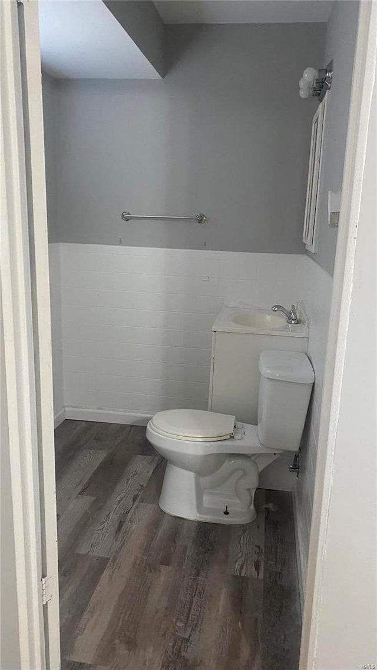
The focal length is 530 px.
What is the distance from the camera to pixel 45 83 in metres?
3.05

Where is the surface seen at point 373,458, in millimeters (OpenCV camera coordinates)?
(397, 264, 1142)

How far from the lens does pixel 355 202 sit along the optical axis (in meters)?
1.07

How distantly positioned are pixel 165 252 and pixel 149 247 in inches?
4.1

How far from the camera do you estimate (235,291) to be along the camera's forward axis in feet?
10.6

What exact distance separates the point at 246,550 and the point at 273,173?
6.71ft

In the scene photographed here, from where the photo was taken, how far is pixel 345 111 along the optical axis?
191 centimetres

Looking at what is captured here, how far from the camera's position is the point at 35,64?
114 centimetres

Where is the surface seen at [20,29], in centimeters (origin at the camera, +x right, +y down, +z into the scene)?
(-35, -64, 111)

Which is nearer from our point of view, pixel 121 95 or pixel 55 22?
pixel 55 22

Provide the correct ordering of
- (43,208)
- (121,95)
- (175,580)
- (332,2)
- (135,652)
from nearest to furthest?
(43,208)
(135,652)
(175,580)
(332,2)
(121,95)

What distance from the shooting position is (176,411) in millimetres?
2576

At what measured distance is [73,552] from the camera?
85.6 inches

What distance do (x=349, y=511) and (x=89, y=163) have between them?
270 cm

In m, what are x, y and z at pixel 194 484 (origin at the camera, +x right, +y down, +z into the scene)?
(0.03, 0.68, 2.43)

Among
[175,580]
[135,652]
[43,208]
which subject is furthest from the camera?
[175,580]

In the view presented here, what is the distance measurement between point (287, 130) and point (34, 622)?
2.70 meters

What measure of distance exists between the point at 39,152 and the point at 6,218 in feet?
0.62

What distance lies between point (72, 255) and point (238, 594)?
87.2 inches

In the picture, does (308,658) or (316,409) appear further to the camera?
(316,409)

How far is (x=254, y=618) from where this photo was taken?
186cm

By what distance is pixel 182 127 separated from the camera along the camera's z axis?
311cm
